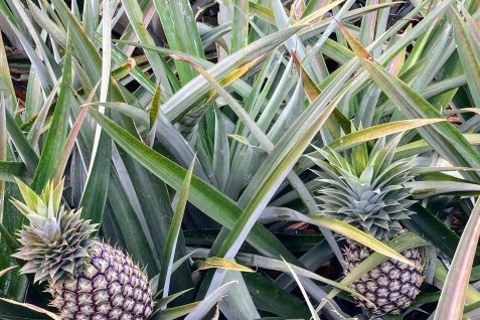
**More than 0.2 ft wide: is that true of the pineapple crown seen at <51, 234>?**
Yes.

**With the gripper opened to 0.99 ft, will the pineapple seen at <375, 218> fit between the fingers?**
Yes.

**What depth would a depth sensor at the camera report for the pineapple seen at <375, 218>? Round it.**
5 ft.

